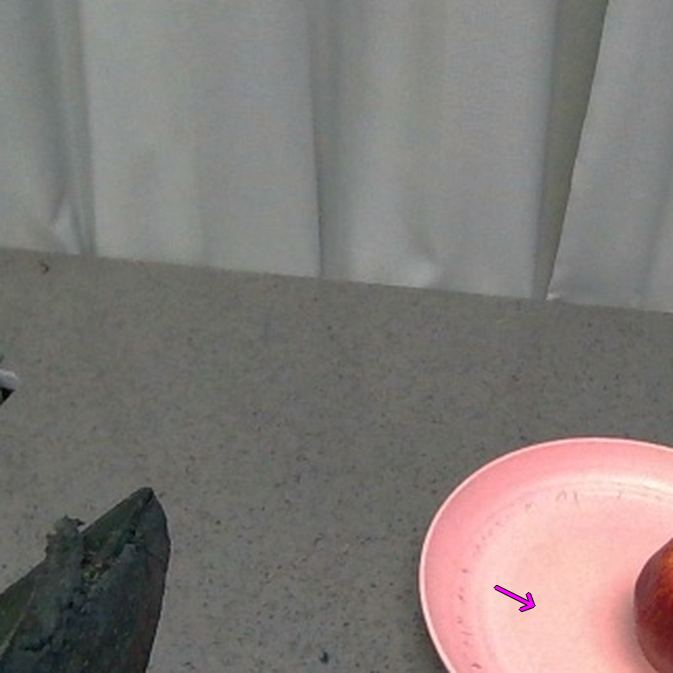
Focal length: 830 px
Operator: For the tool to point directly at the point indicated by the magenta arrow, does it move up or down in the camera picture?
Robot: Judging by the wrist camera, the tool tip reaches alignment with the point indicated by the magenta arrow by moving down.
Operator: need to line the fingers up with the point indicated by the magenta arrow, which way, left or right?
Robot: Measured against the claw, the point indicated by the magenta arrow lies right.
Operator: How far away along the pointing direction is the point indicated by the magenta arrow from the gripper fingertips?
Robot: The point indicated by the magenta arrow lies ahead of the gripper tips, along the gripper axis, by 0.239 m.
